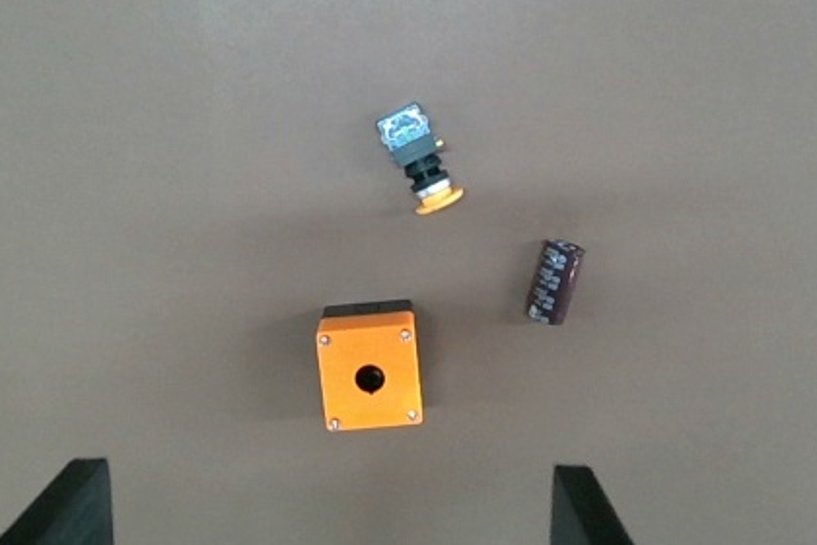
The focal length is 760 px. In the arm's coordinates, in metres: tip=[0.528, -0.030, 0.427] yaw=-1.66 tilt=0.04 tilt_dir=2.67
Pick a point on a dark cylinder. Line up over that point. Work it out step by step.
Dark cylinder: at (551, 281)
Where the gripper would land: (377, 200)
Gap right in the picture: about 0.132 m
Gap up in the picture: about -0.060 m
Picture right, in the arm's axes = (cos(yaw), sin(yaw)) = (cos(-1.66), sin(-1.66)) = (-0.089, -0.996)
Picture up, in the arm's axes = (-sin(yaw), cos(yaw)) = (0.996, -0.089)
Move = gap right * picture right + gap up * picture up = 0.132 * (-0.089, -0.996) + (-0.060) * (0.996, -0.089) = (-0.072, -0.126) m
Target = tip + move = (0.528, -0.030) + (-0.072, -0.126) = (0.456, -0.156) m
Distance to move = sqrt((-0.072)^2 + (-0.126)^2) = 0.145 m
Lined up before the move (within 0.02 m)? 0.145 >= 0.02, so no
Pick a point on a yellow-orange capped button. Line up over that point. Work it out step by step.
Yellow-orange capped button: at (417, 158)
Where the gripper would land: (377, 200)
Gap right in the picture: about 0.031 m
Gap up in the picture: about 0.035 m
Picture right, in the arm's axes = (cos(yaw), sin(yaw)) = (cos(-1.66), sin(-1.66)) = (-0.089, -0.996)
Picture up, in the arm's axes = (-sin(yaw), cos(yaw)) = (0.996, -0.089)
Move = gap right * picture right + gap up * picture up = 0.031 * (-0.089, -0.996) + 0.035 * (0.996, -0.089) = (0.032, -0.034) m
Target = tip + move = (0.528, -0.030) + (0.032, -0.034) = (0.560, -0.064) m
Distance to move = sqrt(0.032^2 + (-0.034)^2) = 0.047 m
Lined up before the move (within 0.02 m)? 0.047 >= 0.02, so no
